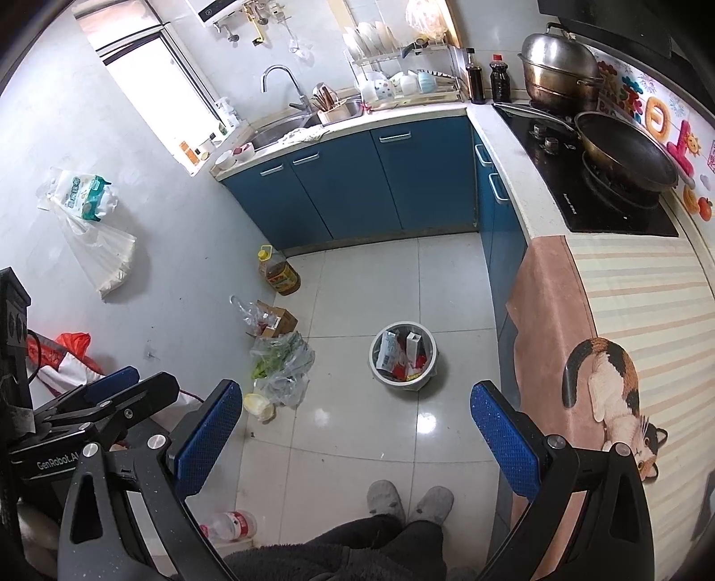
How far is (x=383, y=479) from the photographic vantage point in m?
0.991

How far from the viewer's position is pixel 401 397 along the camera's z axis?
1146 millimetres

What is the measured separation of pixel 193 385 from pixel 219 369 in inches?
6.77

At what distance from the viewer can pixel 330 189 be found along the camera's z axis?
4.192 feet

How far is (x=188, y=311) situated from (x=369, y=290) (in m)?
0.905

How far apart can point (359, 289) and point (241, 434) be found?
3.279ft

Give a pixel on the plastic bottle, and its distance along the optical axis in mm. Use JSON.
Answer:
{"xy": [230, 525], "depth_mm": 893}

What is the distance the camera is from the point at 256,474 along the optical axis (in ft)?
3.768

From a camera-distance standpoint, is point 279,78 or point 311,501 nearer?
point 311,501

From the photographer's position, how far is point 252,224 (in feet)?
4.967

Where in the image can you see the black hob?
[594,196]

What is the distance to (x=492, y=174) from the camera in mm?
691

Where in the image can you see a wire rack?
[393,58]

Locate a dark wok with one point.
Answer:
(626, 154)

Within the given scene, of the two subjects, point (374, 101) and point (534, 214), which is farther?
point (374, 101)

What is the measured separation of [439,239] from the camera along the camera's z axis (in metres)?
1.486

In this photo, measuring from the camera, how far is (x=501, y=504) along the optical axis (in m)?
0.696

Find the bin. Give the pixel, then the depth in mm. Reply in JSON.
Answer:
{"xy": [403, 355], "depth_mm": 1091}

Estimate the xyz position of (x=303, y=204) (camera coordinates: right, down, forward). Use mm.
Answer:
(-262, -524, 1381)

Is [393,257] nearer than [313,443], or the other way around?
[313,443]

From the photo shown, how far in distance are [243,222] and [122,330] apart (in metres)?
0.918

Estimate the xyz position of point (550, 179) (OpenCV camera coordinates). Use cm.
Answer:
(48.6, -31.0, 51.1)
